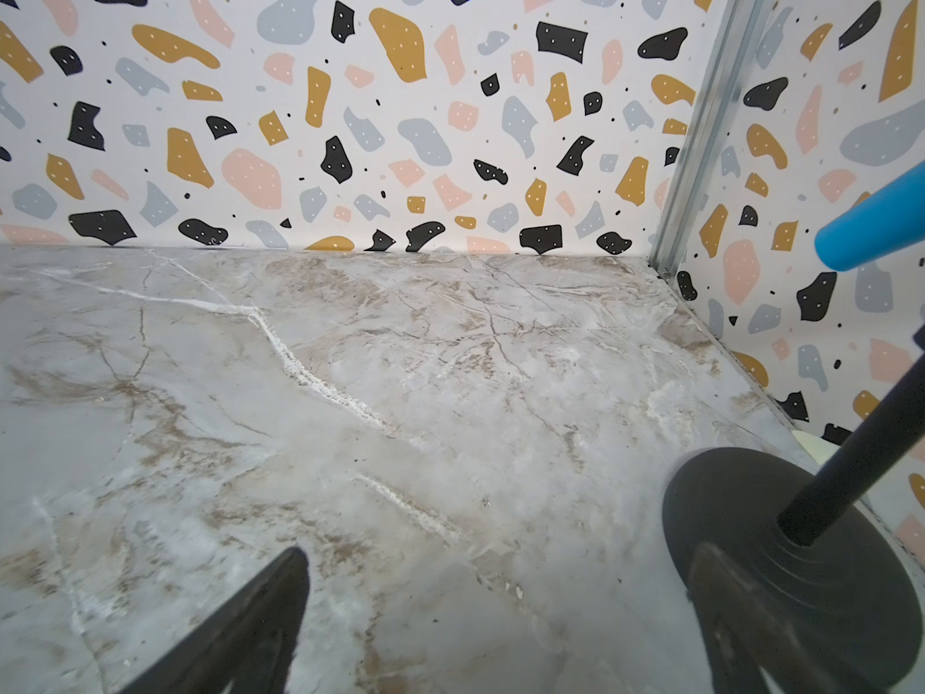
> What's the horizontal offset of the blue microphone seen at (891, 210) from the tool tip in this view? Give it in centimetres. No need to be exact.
Right: 14 cm
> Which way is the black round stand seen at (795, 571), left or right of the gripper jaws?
Right
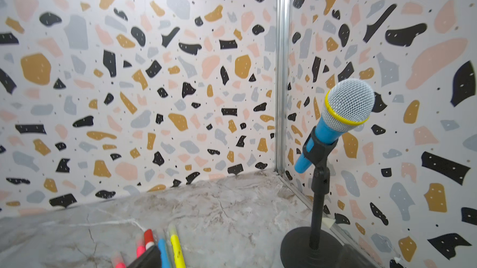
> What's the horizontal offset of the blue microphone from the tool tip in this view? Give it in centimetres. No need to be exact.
Right: 10 cm
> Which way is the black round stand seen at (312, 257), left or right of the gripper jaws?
Right
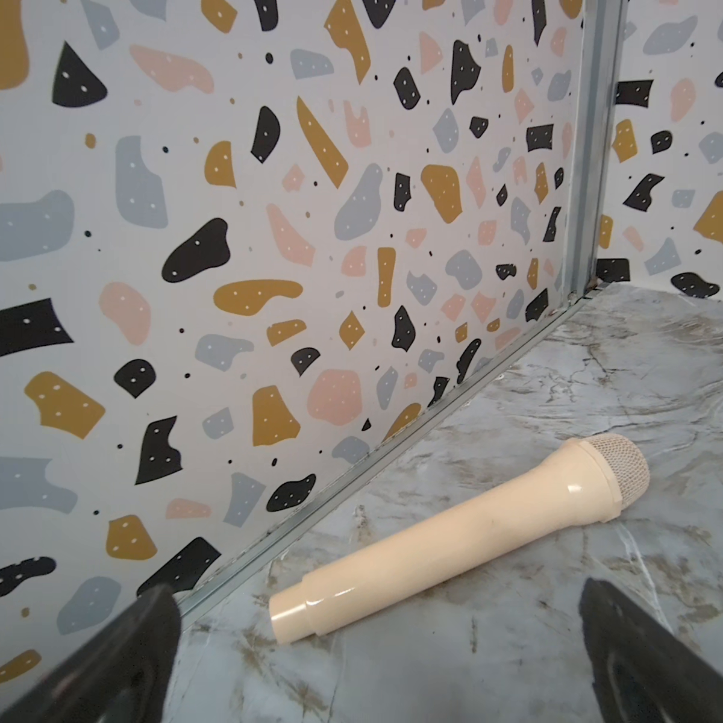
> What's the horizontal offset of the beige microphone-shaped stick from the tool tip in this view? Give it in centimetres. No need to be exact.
Right: 4 cm
